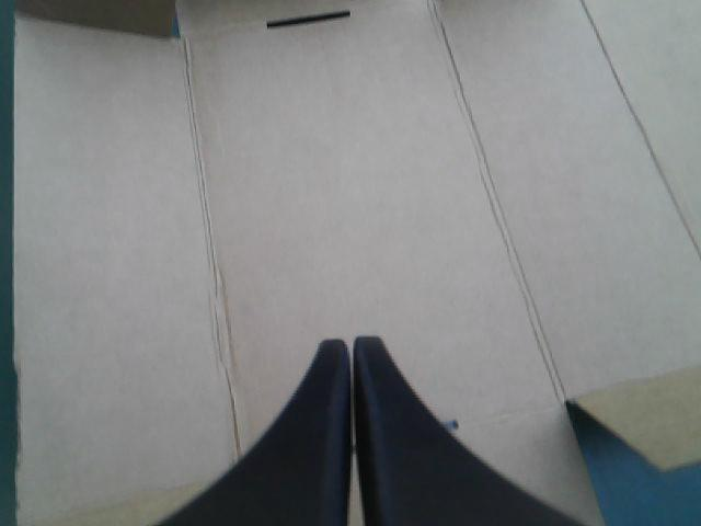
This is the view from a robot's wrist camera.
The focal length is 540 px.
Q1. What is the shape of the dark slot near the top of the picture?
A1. A thin, elongated rectangle

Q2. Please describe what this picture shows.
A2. The picture shows a creased, pale cardboard sheet or opened box lying over a blue-green surface, with the dark fingers of a gripper extending into view from the bottom.

Q3. How far off is the box floor at (351, 197) from whoever took this picture? I need it in m. Roughly is fine. Just the number.
A3. 0.34

Q4. Tell me if the spot at pixel (478, 49) is nearer to the camera than 0.19 metres.
A4. no

Q5. Now find how far the spot at pixel (274, 278) is from the box floor at (351, 197). I need it in m. Roughly is fine. Just the number.
A5. 0.07

